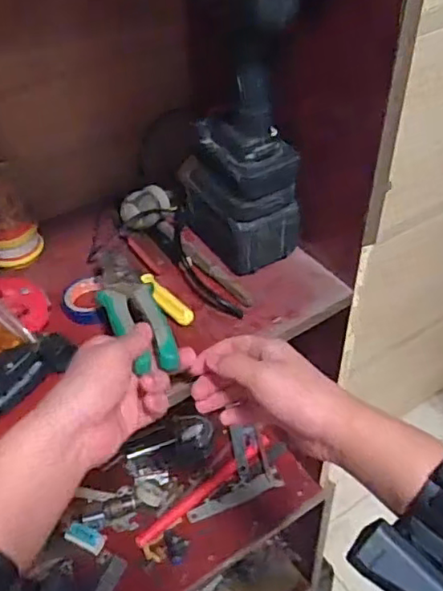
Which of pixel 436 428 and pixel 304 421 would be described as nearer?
pixel 304 421

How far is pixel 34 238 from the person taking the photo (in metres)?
0.637

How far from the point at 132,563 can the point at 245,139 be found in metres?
0.563

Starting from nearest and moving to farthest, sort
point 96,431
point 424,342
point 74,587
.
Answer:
point 96,431
point 74,587
point 424,342

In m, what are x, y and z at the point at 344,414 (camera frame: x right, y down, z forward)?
(0.080, 0.077, 0.396)

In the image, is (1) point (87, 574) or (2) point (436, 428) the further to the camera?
(2) point (436, 428)

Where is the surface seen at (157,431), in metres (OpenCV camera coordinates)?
(-0.096, 0.204, 0.904)

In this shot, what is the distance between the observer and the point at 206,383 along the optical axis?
48.2cm

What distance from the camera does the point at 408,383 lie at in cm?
185.1

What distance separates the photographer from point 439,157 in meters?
1.435

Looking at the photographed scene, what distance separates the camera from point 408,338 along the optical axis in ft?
5.798

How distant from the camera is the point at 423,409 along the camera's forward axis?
6.057 ft

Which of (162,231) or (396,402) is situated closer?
(162,231)

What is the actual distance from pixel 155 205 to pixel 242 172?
0.130 meters

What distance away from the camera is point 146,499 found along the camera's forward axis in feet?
2.690

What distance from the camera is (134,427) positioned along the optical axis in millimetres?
442

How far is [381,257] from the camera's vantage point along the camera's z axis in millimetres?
1637

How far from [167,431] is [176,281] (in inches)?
14.87

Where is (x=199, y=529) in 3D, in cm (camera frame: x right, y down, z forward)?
(-3.0, 31.1, 80.5)

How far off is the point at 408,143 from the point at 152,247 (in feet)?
3.306

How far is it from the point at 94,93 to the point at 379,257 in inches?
44.85

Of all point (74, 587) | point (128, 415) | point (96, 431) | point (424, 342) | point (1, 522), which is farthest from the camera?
point (424, 342)

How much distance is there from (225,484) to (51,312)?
406 mm
